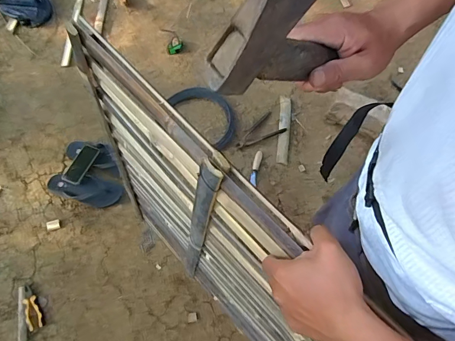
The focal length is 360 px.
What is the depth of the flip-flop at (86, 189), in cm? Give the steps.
Edges: (48, 180), (121, 197)
Real span ≈ 27.8 cm
Span in pixels = √((121 − 48)² + (197 − 180)²) = 75 px
Distance from the camera = focal length × real span / span in pixels = 360 × 27.8 / 75 = 133.4 cm
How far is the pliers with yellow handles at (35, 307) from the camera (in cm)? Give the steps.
Edges: (27, 295), (34, 330)
Real span ≈ 11.7 cm
Span in pixels = √((34 − 27)² + (330 − 295)²) = 36 px
Distance from the camera = focal length × real span / span in pixels = 360 × 11.7 / 36 = 117.0 cm
